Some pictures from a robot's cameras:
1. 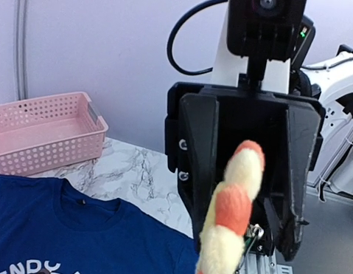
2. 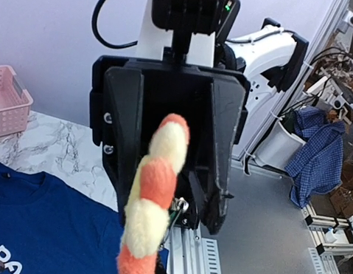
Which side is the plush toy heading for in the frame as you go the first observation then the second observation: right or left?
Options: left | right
left
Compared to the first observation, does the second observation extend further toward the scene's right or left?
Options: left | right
right
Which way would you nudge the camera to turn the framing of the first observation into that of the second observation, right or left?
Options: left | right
right
